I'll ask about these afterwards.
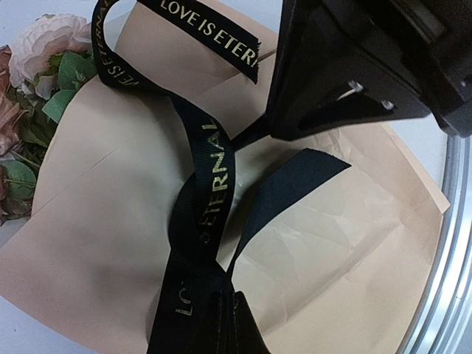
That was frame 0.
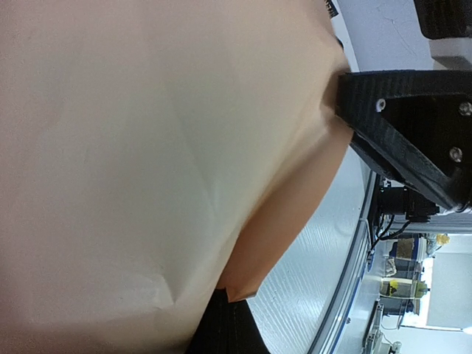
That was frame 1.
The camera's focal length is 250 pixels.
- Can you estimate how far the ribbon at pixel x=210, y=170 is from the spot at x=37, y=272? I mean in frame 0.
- ~12.4 centimeters
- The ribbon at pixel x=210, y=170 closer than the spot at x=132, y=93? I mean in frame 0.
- yes
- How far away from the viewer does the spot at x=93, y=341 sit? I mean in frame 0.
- ~11.8 centimeters
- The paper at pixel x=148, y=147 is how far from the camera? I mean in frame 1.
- ~10.2 centimeters
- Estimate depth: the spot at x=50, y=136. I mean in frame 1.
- ~7.7 centimeters
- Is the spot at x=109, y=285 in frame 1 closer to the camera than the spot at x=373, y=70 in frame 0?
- no
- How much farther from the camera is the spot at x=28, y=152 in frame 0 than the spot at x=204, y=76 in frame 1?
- 3.1 centimeters
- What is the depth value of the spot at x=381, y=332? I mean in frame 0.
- ~13.0 centimeters
